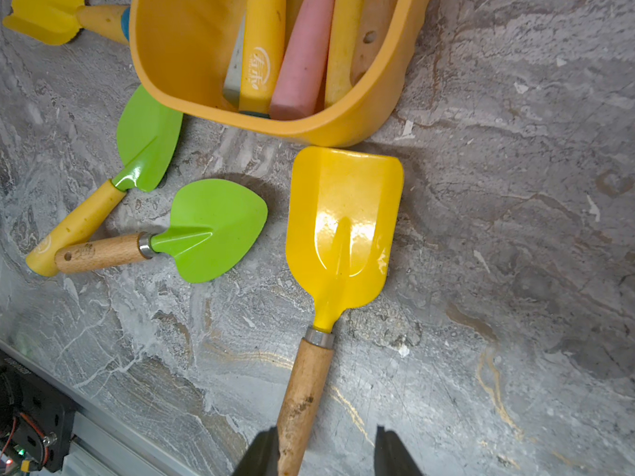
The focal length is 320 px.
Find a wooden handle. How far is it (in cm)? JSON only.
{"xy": [314, 358], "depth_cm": 19.3}
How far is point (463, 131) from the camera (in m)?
0.180
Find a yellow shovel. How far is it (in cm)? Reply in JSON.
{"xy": [345, 186], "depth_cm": 18.9}
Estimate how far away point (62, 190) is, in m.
0.320
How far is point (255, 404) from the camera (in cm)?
23.5
